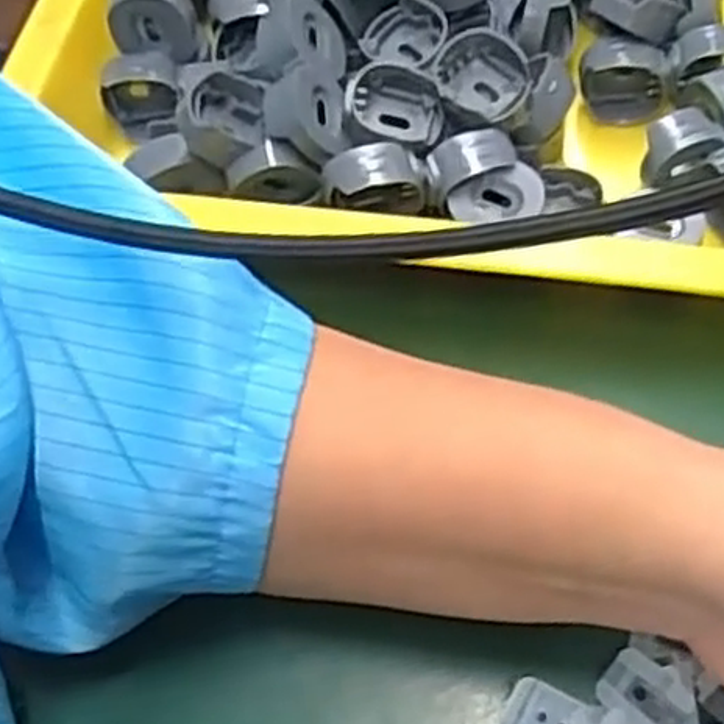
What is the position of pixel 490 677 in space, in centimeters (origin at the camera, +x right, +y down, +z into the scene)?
(3.2, 7.9, 25.6)

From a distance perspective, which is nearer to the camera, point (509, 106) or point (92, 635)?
point (92, 635)

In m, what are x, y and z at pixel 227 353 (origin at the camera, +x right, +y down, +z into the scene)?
(-0.028, -0.001, 0.234)

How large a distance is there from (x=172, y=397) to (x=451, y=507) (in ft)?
0.213

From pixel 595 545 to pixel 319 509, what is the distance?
0.061 m

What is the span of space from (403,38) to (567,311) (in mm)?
101

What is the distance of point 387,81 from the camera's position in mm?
322

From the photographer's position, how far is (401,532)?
0.741 ft

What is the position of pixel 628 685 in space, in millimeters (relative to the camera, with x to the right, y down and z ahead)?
(64, 78, 241)

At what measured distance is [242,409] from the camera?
0.755ft

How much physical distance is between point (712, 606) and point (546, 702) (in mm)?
65

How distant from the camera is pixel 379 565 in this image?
23.6 centimetres

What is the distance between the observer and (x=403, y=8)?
33.6 cm

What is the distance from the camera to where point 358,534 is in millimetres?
230

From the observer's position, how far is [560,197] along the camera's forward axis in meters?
0.330

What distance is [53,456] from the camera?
23.6 cm

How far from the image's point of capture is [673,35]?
33.8 cm

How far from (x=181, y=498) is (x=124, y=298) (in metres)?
0.047
